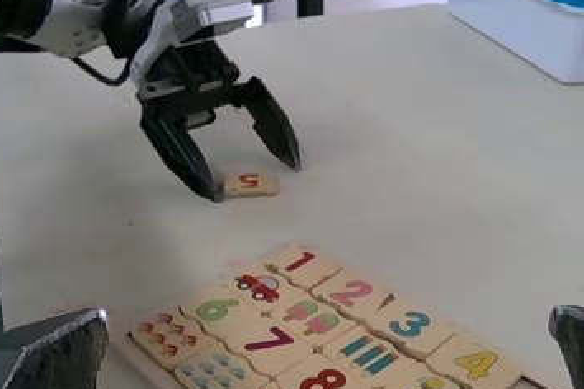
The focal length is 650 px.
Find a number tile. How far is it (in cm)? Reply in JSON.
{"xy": [485, 373], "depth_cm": 27.6}
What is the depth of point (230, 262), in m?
0.363
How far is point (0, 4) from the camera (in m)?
0.385
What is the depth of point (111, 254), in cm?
37.6
